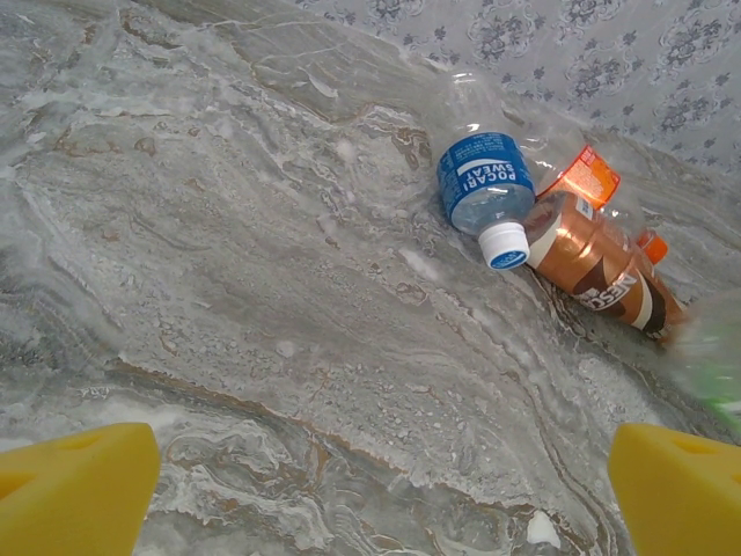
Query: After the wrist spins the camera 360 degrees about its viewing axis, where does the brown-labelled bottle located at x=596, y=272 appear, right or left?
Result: right
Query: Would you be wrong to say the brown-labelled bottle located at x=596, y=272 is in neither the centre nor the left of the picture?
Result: no
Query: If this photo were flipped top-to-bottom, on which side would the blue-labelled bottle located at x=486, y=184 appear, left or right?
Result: right
